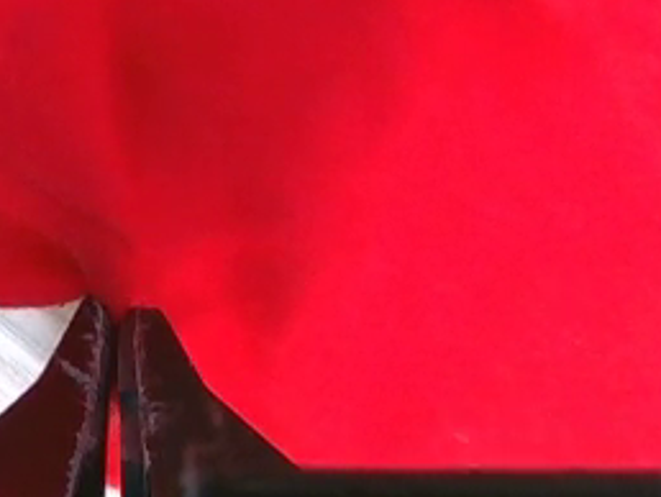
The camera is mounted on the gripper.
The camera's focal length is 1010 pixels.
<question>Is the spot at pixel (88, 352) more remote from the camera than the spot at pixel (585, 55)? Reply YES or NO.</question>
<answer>NO</answer>
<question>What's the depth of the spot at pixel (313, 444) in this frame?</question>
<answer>Around 19.4 cm</answer>
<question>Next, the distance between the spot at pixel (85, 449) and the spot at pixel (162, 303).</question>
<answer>Around 7.6 cm</answer>
